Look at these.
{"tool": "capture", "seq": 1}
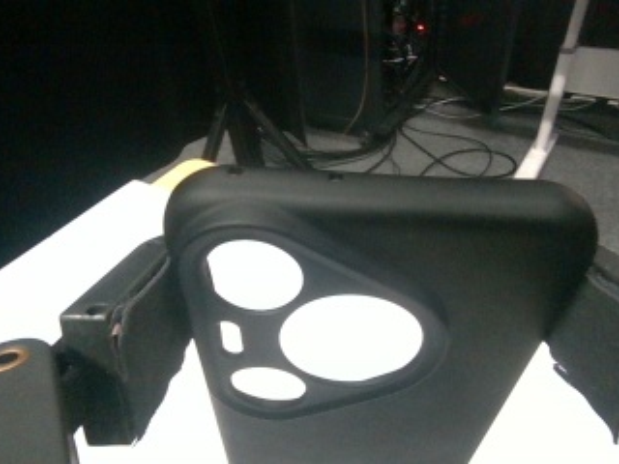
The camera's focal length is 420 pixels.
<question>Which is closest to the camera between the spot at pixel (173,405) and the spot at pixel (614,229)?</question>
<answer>It's the spot at pixel (173,405).</answer>
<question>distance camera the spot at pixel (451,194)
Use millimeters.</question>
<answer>Approximately 71mm.</answer>
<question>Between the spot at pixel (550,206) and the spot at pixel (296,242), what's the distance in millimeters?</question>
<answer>Roughly 43mm in a straight line.</answer>
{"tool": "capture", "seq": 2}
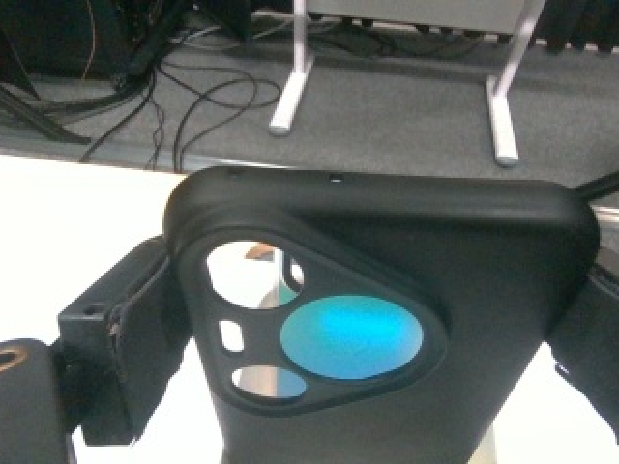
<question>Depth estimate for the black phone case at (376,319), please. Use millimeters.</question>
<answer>Around 82mm.</answer>
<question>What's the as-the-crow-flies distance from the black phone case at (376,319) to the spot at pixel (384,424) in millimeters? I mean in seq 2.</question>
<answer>34mm or so.</answer>
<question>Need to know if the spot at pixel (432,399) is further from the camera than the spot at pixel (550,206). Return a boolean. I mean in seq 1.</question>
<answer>true</answer>
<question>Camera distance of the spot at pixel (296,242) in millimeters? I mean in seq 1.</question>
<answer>72mm from the camera.</answer>
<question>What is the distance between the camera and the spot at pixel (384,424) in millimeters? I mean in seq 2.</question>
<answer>It's 99mm away.</answer>
